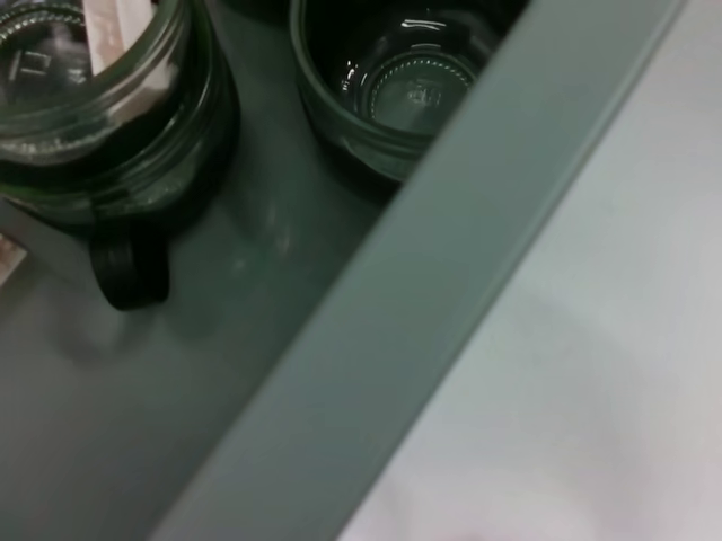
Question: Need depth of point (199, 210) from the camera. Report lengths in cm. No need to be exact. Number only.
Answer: 21

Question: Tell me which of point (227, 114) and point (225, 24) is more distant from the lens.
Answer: point (225, 24)

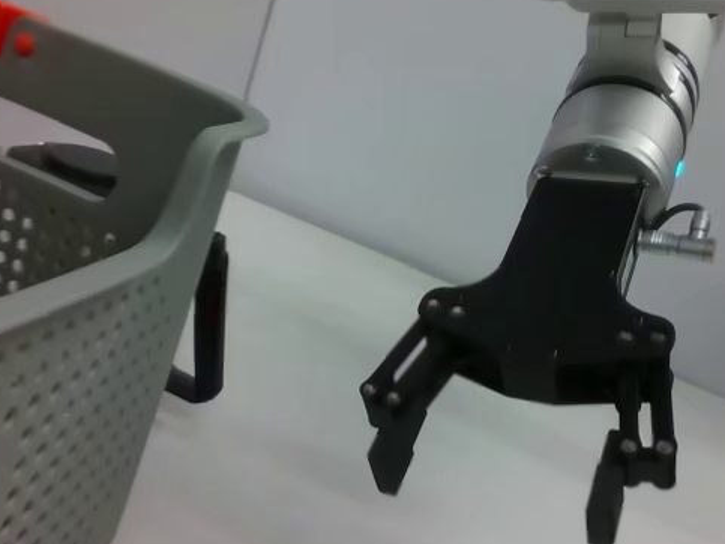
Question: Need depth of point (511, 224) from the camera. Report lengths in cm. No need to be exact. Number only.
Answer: 86

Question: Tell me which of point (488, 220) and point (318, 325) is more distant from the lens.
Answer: point (488, 220)

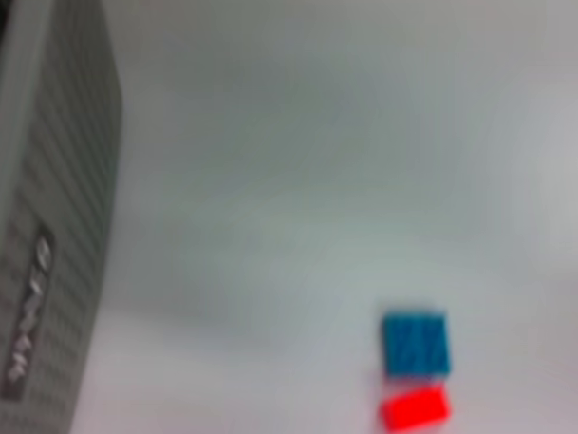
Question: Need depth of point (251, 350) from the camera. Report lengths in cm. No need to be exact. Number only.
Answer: 30

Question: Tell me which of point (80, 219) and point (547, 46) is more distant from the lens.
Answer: point (547, 46)

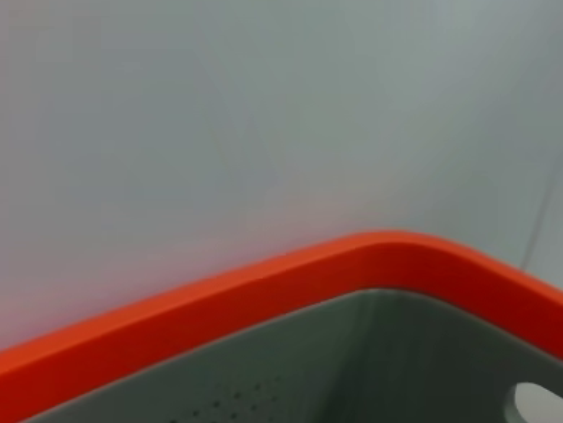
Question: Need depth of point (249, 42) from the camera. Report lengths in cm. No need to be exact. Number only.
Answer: 29

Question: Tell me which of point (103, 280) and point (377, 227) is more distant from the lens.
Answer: point (377, 227)

